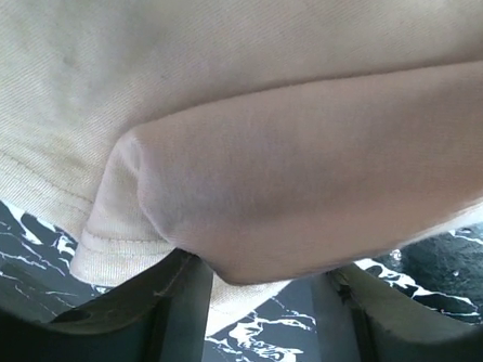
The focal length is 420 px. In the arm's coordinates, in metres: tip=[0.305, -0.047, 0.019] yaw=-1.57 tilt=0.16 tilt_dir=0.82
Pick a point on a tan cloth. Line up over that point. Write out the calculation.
Tan cloth: pixel (402, 81)
Where the gripper would land: (263, 227)
Error right in the picture ≈ 0.034 m
Error up in the picture ≈ 0.065 m
Picture right, in the arm's axes = (cos(yaw), sin(yaw)) = (cos(-1.57), sin(-1.57)) = (0.001, -1.000)
Picture up, in the arm's axes = (-sin(yaw), cos(yaw)) = (1.000, 0.001)
Move = error right × picture right + error up × picture up = 0.034 × (0.001, -1.000) + 0.065 × (1.000, 0.001) = (0.065, -0.034) m
New position = tip + move = (0.305, -0.047) + (0.065, -0.034) = (0.370, -0.081) m
Distance to move = √(0.065² + (-0.034)²) = 0.073 m
Lined up already (within 0.02 m)? 0.073 ≥ 0.02, so no
